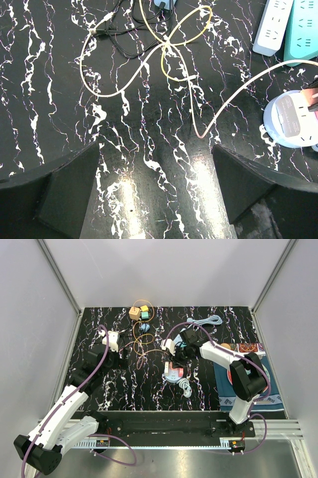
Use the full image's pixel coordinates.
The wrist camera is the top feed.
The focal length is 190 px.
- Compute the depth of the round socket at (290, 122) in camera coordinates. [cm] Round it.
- Around 29 centimetres.
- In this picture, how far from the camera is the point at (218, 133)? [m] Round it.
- Around 0.36 metres.
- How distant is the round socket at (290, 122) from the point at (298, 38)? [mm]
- Around 184 millimetres.
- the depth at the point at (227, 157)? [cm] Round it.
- Around 12 centimetres.
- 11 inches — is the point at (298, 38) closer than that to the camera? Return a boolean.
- False
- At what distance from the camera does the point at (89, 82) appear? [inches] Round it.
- Around 15 inches.
